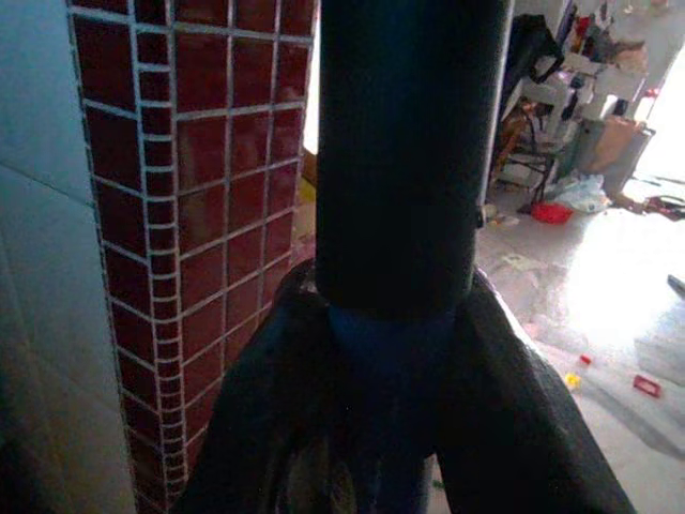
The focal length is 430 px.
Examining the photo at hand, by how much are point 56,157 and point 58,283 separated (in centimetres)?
12.7

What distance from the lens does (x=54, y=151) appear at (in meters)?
0.313

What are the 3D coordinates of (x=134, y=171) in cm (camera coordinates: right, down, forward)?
(-12.7, -4.9, 26.6)

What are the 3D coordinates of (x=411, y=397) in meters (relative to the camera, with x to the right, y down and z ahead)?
(0.011, 0.022, 0.067)

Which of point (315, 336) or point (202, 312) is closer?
point (315, 336)

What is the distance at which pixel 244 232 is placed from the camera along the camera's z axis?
358mm

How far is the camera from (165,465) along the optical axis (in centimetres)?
39.8

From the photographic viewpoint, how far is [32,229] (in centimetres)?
37.4

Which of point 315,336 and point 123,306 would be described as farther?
point 123,306

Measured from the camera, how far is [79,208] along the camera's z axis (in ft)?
1.064

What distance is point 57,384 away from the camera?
0.477 meters

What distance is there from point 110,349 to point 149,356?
0.068 m

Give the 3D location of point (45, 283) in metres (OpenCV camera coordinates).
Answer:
(-0.273, 0.028, 0.400)

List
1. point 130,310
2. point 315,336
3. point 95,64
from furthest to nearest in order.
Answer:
1. point 130,310
2. point 95,64
3. point 315,336

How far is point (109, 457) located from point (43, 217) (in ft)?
0.912

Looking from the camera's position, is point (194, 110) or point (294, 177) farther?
point (294, 177)

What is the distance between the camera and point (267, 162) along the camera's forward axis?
1.154ft

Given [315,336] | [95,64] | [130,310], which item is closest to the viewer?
[315,336]

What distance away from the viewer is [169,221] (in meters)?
0.282

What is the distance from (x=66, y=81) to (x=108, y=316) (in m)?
0.177

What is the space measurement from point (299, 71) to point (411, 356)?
33.0 centimetres

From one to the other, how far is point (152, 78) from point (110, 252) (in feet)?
0.450

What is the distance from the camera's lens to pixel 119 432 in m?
0.431
